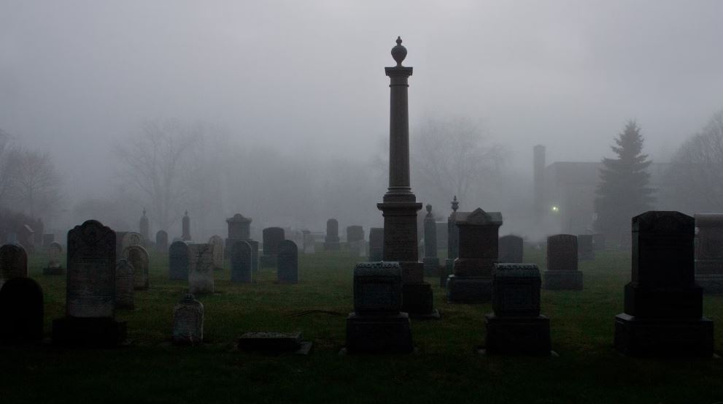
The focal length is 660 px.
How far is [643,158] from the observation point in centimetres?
4916

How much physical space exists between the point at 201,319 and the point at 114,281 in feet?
4.14

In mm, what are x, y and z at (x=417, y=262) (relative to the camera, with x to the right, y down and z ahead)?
(985, 1061, 11516)

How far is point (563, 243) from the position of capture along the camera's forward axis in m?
16.9

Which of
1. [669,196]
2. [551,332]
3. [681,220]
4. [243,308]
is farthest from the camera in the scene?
[669,196]

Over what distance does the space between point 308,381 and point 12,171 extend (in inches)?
2250

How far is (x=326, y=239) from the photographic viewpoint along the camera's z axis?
41125 millimetres

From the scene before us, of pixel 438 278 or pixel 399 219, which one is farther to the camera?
pixel 438 278

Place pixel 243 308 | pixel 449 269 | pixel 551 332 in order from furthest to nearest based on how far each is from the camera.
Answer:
pixel 449 269
pixel 243 308
pixel 551 332

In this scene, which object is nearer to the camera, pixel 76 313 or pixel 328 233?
pixel 76 313

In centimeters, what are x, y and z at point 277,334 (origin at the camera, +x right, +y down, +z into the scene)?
(-109, 173, 857)

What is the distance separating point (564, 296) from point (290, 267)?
7.35 meters

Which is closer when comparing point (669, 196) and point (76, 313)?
point (76, 313)

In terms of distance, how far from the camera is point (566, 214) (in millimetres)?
77688

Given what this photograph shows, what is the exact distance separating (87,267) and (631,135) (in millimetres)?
47119

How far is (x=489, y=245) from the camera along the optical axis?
14.5 meters

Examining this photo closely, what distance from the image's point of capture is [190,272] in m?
15.4

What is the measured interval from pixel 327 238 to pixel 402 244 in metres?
29.5

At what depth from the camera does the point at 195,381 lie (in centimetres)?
686

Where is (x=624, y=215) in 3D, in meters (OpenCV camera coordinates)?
(18.97, 0.95, 47.44)

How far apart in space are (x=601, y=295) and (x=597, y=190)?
3674cm

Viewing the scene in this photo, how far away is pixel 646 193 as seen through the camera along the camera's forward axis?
48.3m

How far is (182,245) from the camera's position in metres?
19.1
